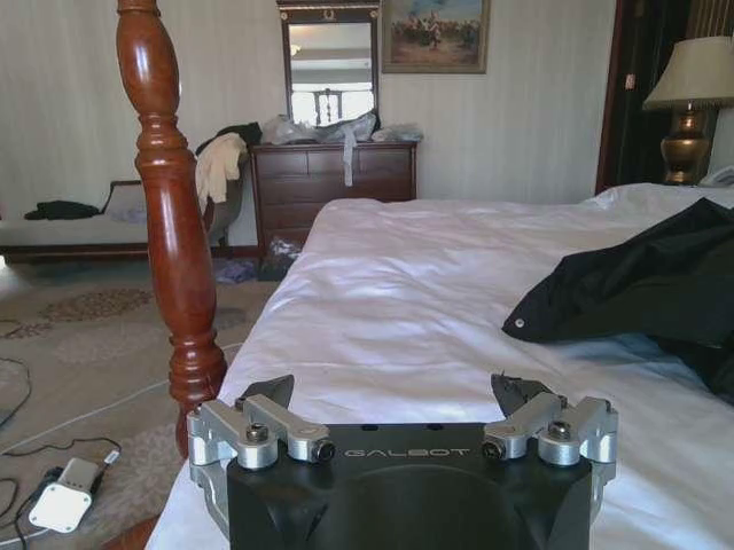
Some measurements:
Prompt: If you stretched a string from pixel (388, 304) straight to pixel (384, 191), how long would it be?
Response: 2.72 m.

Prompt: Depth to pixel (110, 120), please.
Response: 3.52 m.

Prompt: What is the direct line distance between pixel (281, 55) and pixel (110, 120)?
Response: 1.44 m.

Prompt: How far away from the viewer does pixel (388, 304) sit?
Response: 0.63 m.

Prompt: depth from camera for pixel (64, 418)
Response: 1.50 m.

